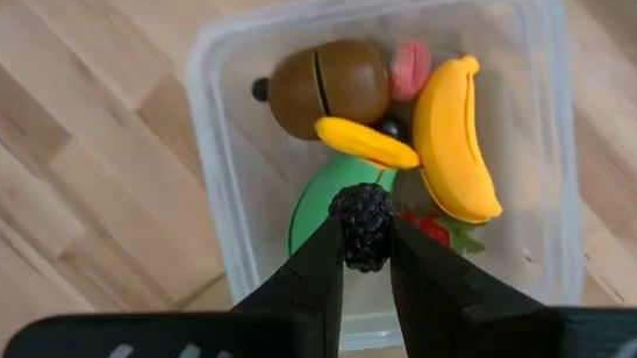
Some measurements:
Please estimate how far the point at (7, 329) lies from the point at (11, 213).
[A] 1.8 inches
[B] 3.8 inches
[B]
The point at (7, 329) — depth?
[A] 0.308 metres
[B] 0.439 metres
[A]
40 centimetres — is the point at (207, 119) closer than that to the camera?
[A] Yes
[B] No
[A]
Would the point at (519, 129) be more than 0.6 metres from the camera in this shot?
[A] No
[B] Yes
[A]
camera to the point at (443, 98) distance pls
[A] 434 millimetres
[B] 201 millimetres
[B]
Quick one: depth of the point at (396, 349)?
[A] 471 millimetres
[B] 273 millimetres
[B]
